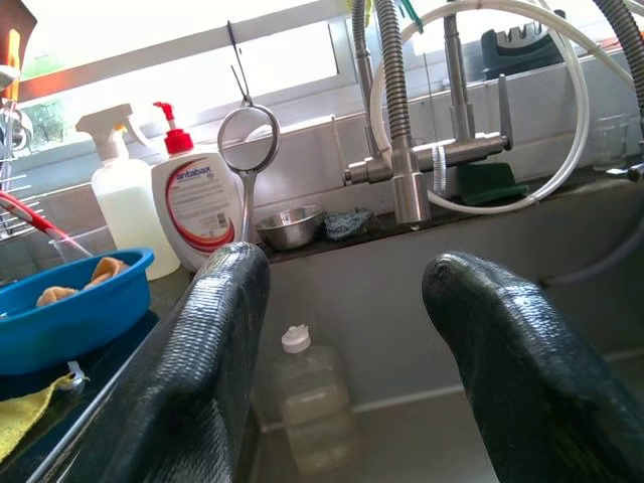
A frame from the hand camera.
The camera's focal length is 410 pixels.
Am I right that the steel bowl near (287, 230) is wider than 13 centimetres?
no
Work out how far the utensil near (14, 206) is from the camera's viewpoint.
approx. 43.3 centimetres
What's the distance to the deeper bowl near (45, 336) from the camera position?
approx. 29.9 centimetres
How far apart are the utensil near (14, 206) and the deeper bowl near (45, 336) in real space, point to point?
approx. 21.6 centimetres
